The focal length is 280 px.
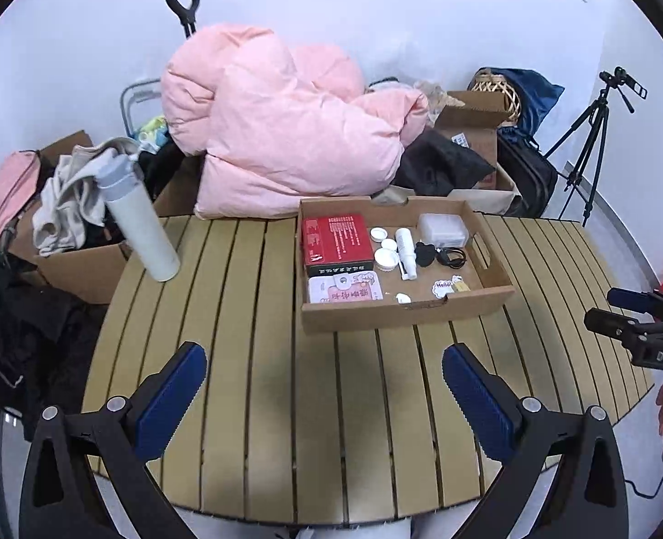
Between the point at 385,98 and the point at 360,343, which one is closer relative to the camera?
the point at 360,343

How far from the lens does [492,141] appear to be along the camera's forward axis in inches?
23.19

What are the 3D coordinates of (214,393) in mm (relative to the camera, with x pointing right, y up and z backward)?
(-146, -157, -309)

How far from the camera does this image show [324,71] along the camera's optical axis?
59.0 centimetres

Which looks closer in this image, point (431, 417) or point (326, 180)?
point (431, 417)

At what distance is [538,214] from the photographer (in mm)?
548

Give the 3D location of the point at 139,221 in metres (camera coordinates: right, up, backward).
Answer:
(-0.254, 0.063, -0.307)

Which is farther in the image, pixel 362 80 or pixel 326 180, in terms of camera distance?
pixel 362 80

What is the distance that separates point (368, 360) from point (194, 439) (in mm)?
247

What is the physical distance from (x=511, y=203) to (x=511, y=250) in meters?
0.183

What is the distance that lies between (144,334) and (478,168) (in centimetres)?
66.7

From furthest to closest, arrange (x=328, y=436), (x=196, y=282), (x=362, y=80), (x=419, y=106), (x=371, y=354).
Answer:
(x=362, y=80)
(x=419, y=106)
(x=196, y=282)
(x=371, y=354)
(x=328, y=436)

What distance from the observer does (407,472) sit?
10.10 inches

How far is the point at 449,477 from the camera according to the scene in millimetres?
248

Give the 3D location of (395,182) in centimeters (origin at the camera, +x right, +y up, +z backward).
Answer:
(13.1, 17.6, -54.4)

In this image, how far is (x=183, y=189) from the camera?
59.1cm

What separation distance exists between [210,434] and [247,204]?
0.352 meters

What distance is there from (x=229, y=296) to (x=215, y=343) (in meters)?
0.076

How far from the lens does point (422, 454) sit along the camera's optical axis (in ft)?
0.883

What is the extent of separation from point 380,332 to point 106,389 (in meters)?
0.417

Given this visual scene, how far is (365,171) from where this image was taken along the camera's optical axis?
44.5 centimetres

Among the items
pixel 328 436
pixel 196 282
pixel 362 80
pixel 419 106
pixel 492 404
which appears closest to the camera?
pixel 492 404

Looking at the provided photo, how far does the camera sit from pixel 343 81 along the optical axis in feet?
1.993
